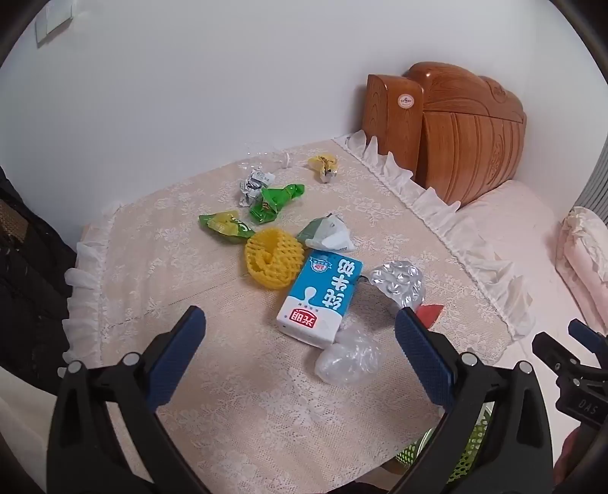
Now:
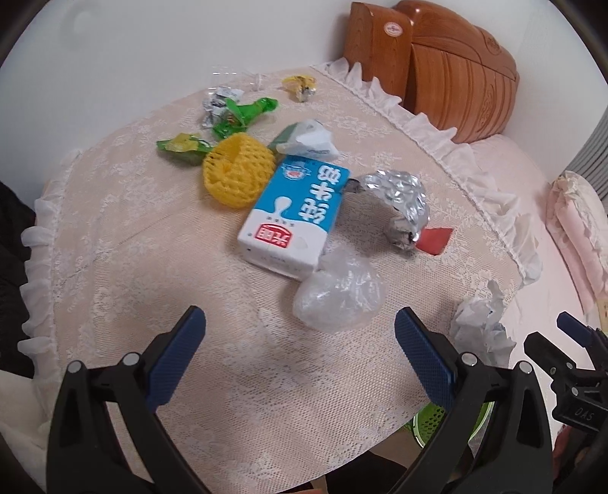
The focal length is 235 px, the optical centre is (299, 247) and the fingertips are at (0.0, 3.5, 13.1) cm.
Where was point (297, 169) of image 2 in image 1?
[321, 262]
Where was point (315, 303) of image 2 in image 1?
[331, 366]
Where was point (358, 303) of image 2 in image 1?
[361, 368]
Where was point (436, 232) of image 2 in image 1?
[430, 308]
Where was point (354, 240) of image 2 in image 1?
[364, 317]
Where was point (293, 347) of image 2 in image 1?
[313, 396]
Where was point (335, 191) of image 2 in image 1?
[349, 282]
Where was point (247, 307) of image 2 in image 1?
[280, 366]
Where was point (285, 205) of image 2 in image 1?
[312, 294]
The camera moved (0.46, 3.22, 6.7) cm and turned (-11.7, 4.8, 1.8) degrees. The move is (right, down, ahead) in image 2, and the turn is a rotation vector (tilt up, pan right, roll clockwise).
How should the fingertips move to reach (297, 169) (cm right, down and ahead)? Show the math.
Match in image 1: (321, 262)
Lens distortion: too large to triangulate
Depth by eye ~ 20.4 cm
Right of the camera ~ -0.2 cm
Down from the camera ~ -7.0 cm
Offset = (right, down, depth) - fingertips = (-0.2, -7.0, 20.4) - (0.0, 3.5, 13.1) = (-0.2, -10.5, 7.3) cm
Is that point where the fingertips would close? no
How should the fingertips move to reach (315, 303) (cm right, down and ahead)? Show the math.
Match in image 1: (331, 366)
Lens distortion: too large to triangulate
Depth by eye ~ 16.1 cm
Right of the camera = (x - centre x) * depth / focal length = (315 - 299) * 16.1 / 235 = 1.1 cm
Down from the camera = (y - centre y) * depth / focal length = (303 - 247) * 16.1 / 235 = 3.8 cm
Offset = (right, down, depth) - fingertips = (1.1, 3.8, 16.1) - (0.0, 3.5, 13.1) = (1.1, 0.3, 3.0) cm
Is that point where the fingertips would close? no
